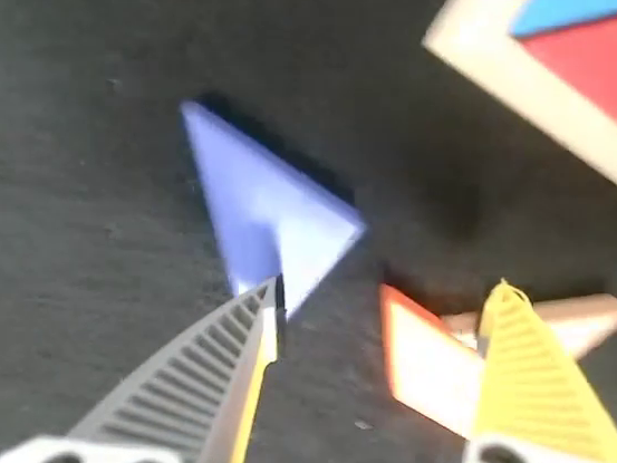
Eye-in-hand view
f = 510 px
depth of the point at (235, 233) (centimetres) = 12
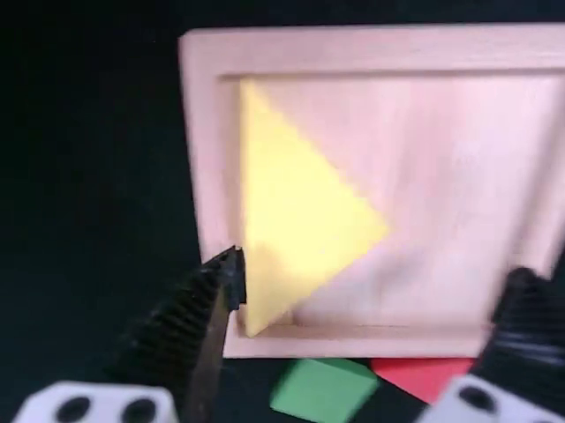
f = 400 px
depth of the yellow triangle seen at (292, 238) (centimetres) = 14
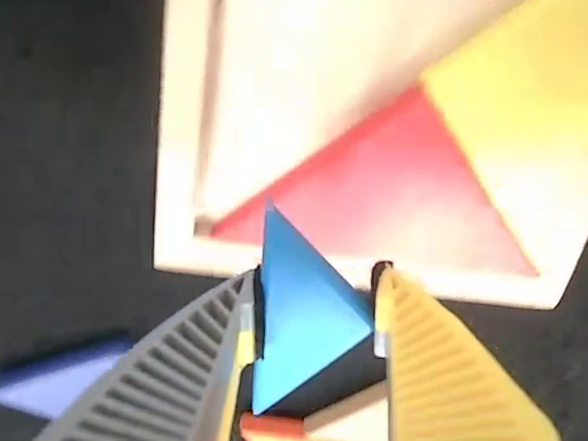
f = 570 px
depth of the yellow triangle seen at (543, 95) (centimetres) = 14
